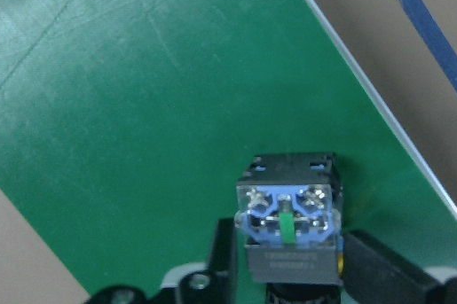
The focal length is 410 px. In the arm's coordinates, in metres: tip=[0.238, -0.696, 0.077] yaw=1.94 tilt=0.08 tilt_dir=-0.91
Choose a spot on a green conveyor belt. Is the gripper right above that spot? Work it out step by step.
Green conveyor belt: at (154, 53)
Going straight down, the gripper lands at: (292, 241)
Error right in the picture ≈ -0.052 m
Error up in the picture ≈ 0.074 m
Picture right, in the arm's axes = (cos(yaw), sin(yaw)) = (cos(1.94), sin(1.94)) = (-0.361, 0.933)
Picture up, in the arm's axes = (-sin(yaw), cos(yaw)) = (-0.933, -0.361)
Move = error right · picture right + error up · picture up = -0.052 · (-0.361, 0.933) + 0.074 · (-0.933, -0.361) = (-0.050, -0.075) m
New position = tip + move = (0.238, -0.696) + (-0.050, -0.075) = (0.188, -0.771) m
Length of the move = √((-0.050)² + (-0.075)²) = 0.090 m
Lined up (within 0.02 m)? 0.090 ≥ 0.02, so no
